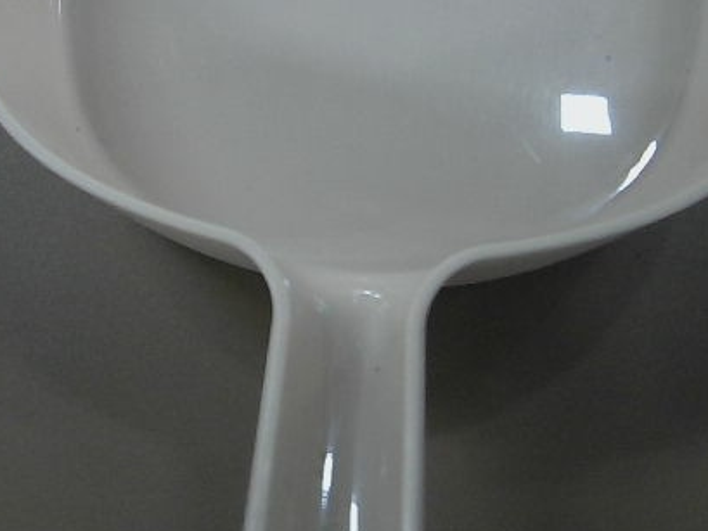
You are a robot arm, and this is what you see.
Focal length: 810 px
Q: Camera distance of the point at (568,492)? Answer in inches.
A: 8.5 inches
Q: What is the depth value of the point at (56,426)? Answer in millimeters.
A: 221 millimeters
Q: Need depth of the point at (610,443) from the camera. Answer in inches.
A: 8.7 inches
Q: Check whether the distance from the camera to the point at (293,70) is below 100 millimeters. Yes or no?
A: No
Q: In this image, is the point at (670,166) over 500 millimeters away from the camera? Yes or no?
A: No
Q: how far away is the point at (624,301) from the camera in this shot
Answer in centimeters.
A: 23.0 centimeters
